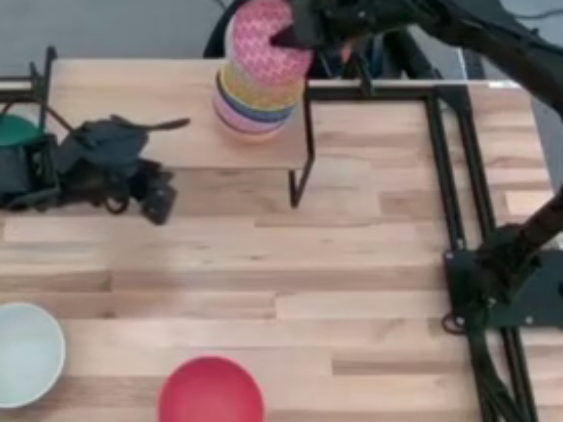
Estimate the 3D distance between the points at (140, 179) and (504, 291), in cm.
54.0
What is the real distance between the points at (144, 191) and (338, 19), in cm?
33.0
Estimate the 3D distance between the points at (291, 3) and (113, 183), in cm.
32.0
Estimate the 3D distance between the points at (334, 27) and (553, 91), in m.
0.26
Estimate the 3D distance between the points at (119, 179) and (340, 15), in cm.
35.2
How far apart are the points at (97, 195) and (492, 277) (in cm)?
56.5
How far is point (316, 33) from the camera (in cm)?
78.3
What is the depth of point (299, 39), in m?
0.78
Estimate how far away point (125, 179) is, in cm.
87.6
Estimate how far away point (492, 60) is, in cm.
71.3
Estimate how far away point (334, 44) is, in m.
0.83
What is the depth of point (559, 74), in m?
0.67
